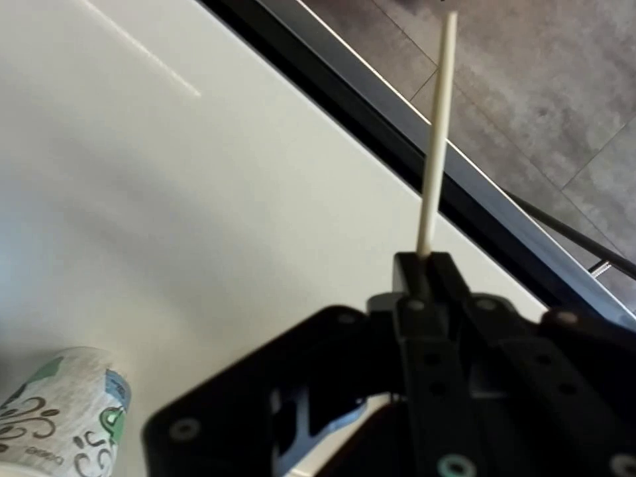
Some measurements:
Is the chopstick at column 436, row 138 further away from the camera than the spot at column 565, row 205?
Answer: Nope.
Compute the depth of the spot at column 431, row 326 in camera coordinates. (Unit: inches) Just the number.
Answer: 4.6
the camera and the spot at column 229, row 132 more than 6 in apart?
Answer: Yep.
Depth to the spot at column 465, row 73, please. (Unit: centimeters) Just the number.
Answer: 111.5
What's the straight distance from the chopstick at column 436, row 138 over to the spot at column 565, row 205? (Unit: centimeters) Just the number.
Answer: 125.2
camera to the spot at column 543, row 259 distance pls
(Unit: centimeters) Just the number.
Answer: 38.7
